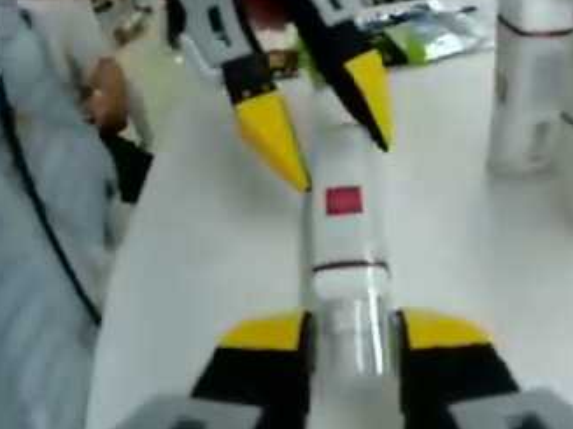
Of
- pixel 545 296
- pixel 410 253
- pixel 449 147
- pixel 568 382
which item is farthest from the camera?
pixel 449 147

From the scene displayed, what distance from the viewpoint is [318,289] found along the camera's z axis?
133 millimetres

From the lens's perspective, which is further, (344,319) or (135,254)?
(135,254)

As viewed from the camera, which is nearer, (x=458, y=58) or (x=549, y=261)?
(x=549, y=261)

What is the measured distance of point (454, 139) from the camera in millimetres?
193

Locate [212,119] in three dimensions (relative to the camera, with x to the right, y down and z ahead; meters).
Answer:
(-0.060, -0.073, 0.282)

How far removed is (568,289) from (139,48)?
3742mm

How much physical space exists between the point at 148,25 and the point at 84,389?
13.615 ft

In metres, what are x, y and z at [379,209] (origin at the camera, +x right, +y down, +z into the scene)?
(0.039, -0.002, 0.152)

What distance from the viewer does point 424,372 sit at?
0.252 feet

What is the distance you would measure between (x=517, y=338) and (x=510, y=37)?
11.8 cm

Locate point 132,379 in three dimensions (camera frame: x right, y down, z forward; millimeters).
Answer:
(-77, 82, 155)

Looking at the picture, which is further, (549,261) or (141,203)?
(141,203)

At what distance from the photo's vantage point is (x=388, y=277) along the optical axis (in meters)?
0.132

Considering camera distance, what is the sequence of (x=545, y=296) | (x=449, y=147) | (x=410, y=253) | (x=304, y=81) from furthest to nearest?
(x=304, y=81) → (x=449, y=147) → (x=410, y=253) → (x=545, y=296)

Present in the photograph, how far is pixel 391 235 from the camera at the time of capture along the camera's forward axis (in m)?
0.167

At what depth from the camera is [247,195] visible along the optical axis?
214 millimetres

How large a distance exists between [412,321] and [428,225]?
0.074 meters

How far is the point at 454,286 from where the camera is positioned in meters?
0.141

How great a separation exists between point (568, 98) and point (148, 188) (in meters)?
0.257

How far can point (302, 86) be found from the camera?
27.8cm

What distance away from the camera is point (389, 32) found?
0.984 feet

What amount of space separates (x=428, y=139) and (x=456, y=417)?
17.4cm
